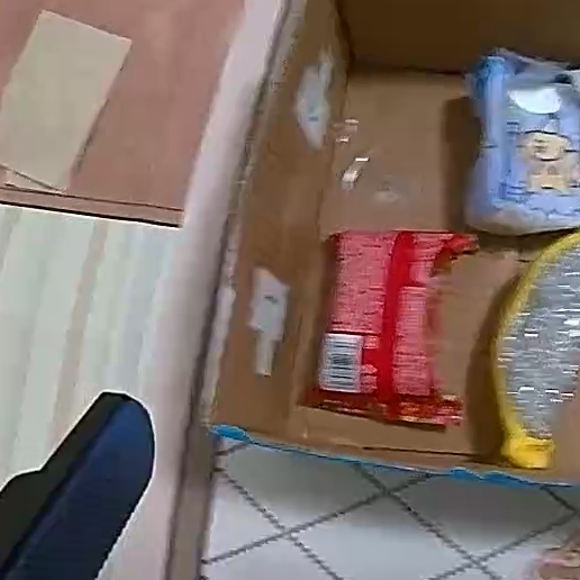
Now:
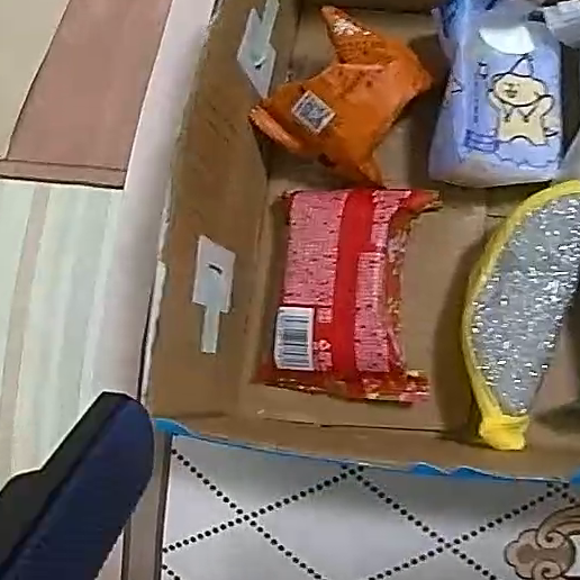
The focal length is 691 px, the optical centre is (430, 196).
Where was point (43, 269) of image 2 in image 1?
[100, 297]
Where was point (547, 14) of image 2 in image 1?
[574, 76]
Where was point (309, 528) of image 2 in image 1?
[345, 544]
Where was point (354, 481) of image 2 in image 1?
[390, 500]
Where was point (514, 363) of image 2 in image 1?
[540, 390]
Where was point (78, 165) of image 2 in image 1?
[135, 203]
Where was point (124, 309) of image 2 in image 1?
[177, 337]
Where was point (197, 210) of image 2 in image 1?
[257, 246]
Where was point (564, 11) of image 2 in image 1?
out of view
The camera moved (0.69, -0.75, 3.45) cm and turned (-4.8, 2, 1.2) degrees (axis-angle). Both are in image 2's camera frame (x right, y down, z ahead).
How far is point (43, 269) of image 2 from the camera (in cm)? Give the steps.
Match in image 1: (100, 297)
Lens distortion: too large to triangulate
Estimated depth: about 36.0 cm
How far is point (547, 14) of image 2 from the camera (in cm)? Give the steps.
Match in image 1: (574, 76)
Lens distortion: too large to triangulate
Estimated depth: about 35.2 cm
